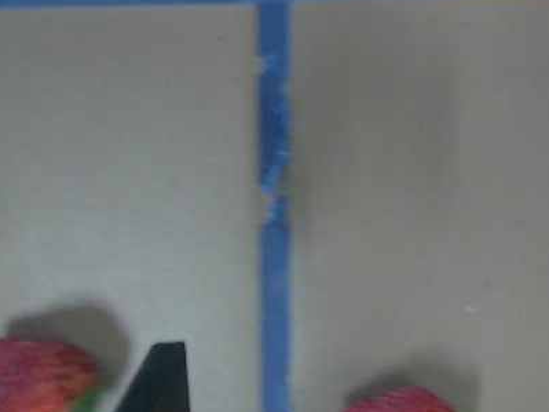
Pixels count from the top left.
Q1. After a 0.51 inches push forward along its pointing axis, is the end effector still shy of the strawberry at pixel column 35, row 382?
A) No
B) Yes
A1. B

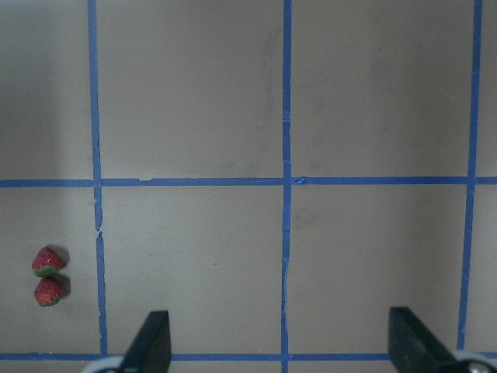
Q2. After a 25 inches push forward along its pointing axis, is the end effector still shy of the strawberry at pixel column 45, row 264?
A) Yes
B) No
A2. B

